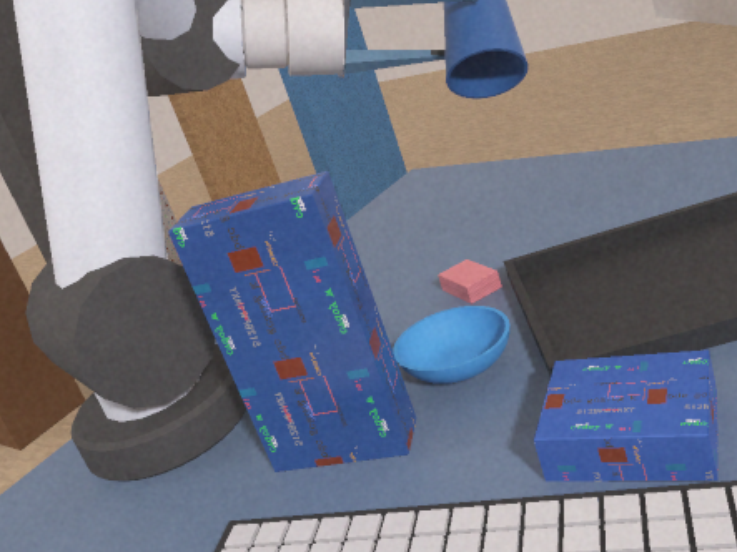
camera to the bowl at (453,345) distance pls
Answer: 61.3 cm
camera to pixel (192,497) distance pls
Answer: 54.9 cm
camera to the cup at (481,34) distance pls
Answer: 74.1 cm
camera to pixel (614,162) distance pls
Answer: 85.1 cm
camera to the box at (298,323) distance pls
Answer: 48.8 cm
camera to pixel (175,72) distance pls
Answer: 70.7 cm
